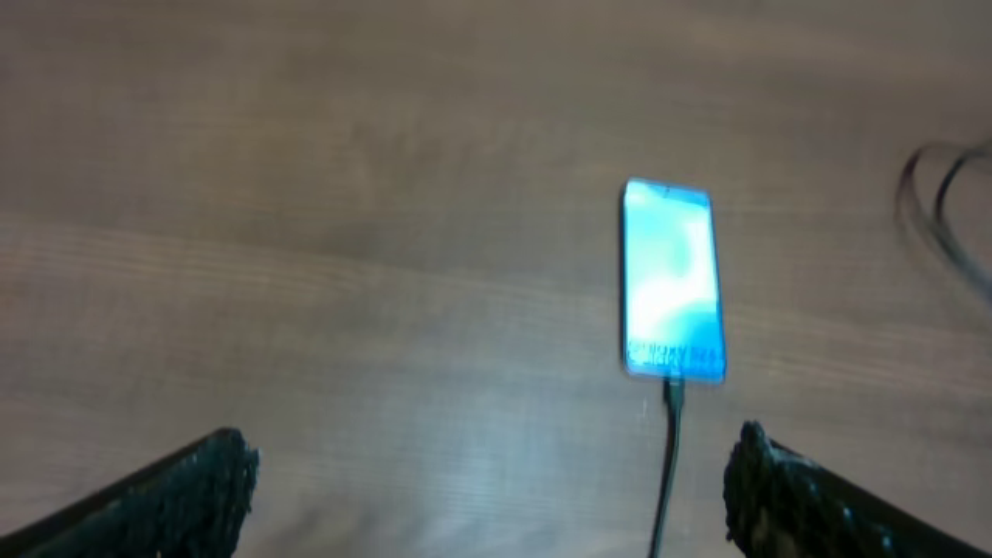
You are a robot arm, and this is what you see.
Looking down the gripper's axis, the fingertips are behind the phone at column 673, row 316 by 247 millimetres.
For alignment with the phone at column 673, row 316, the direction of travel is right.
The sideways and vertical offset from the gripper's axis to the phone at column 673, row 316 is 128 millimetres right and 113 millimetres down.
